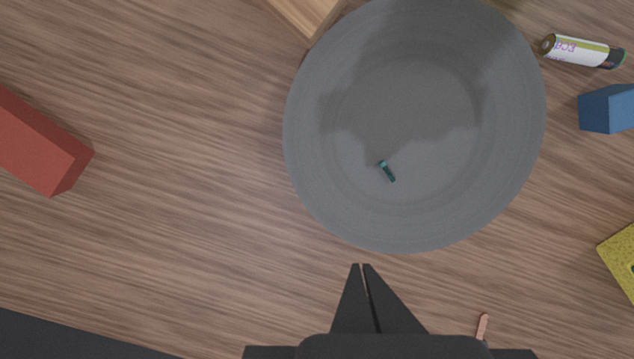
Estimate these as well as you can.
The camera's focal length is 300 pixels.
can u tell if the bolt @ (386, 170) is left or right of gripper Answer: right
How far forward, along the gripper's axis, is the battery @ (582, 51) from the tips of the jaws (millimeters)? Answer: 69 millimeters
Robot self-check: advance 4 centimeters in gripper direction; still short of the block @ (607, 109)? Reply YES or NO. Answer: YES
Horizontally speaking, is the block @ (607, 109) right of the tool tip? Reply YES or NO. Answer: YES
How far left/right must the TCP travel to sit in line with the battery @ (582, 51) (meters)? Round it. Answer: 0.15 meters right
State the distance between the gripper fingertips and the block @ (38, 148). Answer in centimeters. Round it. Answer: 23 centimeters
